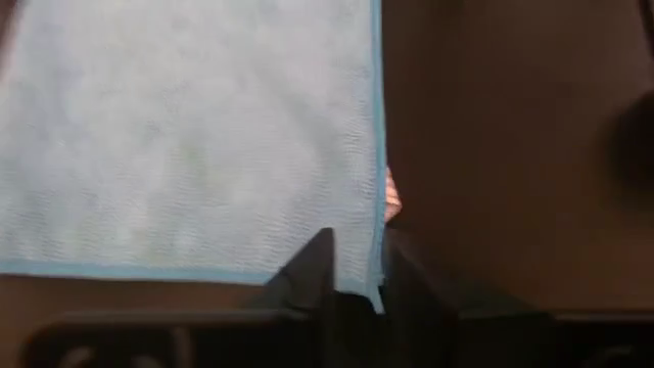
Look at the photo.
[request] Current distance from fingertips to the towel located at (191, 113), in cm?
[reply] 10.5 cm
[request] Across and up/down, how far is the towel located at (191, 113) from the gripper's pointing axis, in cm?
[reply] left 7.6 cm and up 3.4 cm
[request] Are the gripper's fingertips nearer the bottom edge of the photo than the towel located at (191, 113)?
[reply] yes
